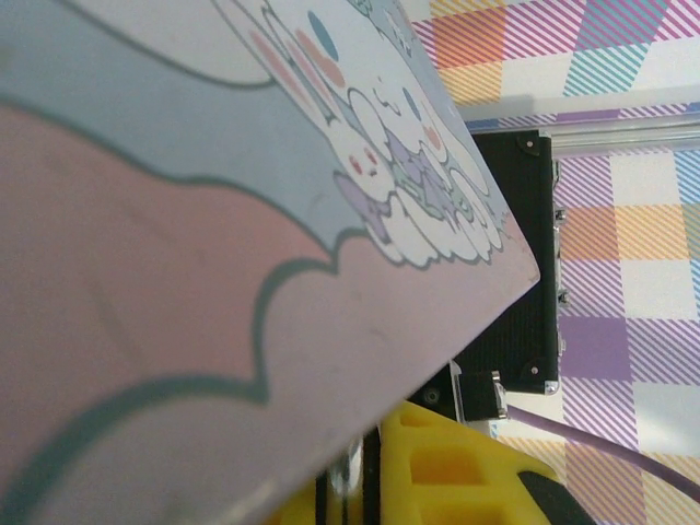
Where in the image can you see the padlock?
(348, 481)

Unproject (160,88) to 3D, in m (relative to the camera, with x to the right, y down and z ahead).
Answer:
(-0.028, -0.027, 0.066)

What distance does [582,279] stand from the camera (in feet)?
2.104

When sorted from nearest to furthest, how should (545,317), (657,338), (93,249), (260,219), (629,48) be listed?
(93,249) < (260,219) < (545,317) < (629,48) < (657,338)

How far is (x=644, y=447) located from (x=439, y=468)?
2.118 ft

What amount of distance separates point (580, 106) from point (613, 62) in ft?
0.297

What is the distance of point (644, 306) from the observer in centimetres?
60.6

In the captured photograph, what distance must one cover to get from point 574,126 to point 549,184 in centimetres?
28.7

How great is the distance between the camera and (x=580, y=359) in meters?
0.607

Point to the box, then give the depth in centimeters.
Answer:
[220, 219], 6.6 centimeters

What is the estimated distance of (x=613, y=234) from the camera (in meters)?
0.651

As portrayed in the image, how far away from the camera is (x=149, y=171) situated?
60 mm

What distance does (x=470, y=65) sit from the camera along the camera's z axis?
0.586 meters

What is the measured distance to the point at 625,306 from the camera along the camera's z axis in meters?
0.613

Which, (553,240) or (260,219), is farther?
(553,240)

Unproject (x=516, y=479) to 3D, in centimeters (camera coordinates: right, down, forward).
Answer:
(2.5, 3.1, 6.0)

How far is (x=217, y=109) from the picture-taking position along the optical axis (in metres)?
0.073

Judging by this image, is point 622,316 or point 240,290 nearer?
point 240,290

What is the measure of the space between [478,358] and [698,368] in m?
0.344
